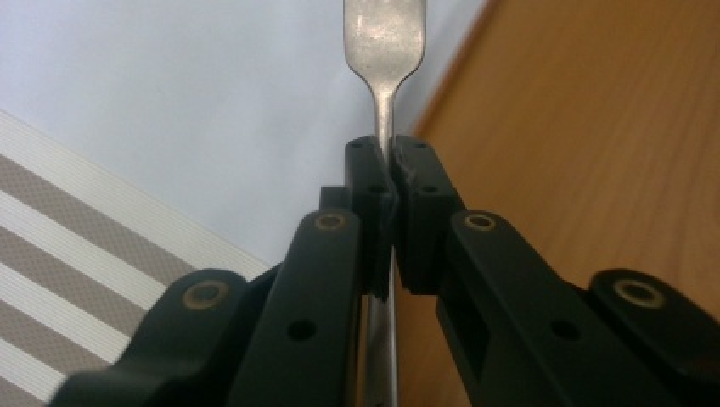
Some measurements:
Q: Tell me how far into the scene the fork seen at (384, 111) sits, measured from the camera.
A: 11.2 cm
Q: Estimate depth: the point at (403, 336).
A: 13.4 cm
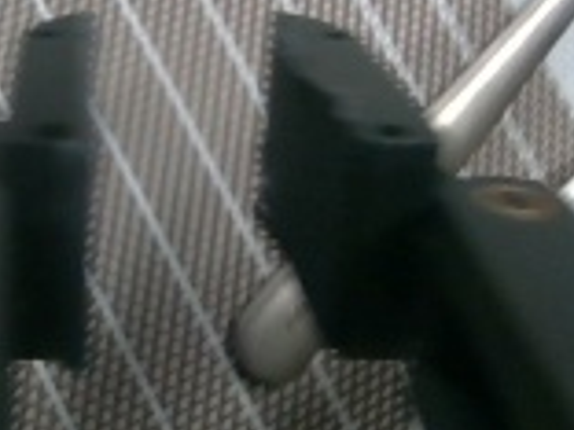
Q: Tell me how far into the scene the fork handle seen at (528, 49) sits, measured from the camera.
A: 14.6 cm
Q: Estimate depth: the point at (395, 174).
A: 8.4 cm
